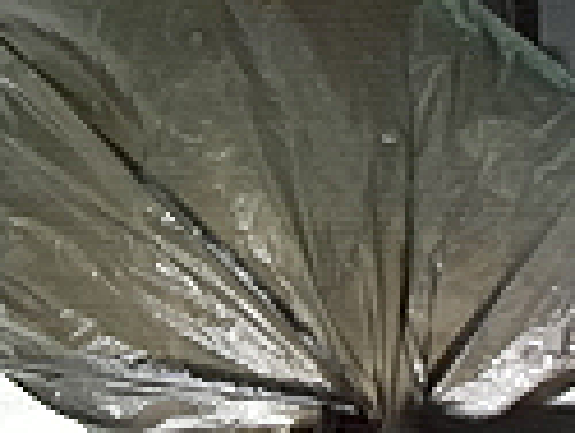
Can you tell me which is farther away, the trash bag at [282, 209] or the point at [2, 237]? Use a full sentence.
Looking at the trash bag at [282, 209] and the point at [2, 237], the one further back is the point at [2, 237].
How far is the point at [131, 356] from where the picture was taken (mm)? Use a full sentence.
By my estimate, the point at [131, 356] is 139 mm from the camera.
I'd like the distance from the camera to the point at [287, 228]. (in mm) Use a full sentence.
Measured from the camera, the point at [287, 228] is 136 mm away.
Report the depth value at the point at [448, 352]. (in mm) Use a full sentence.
The range from the camera to the point at [448, 352] is 129 mm.
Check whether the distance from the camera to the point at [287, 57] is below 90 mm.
Nope.
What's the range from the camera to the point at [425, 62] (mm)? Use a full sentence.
The scene depth at the point at [425, 62] is 142 mm.
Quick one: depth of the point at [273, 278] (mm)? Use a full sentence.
Relative to the camera, the point at [273, 278] sits at a depth of 135 mm.
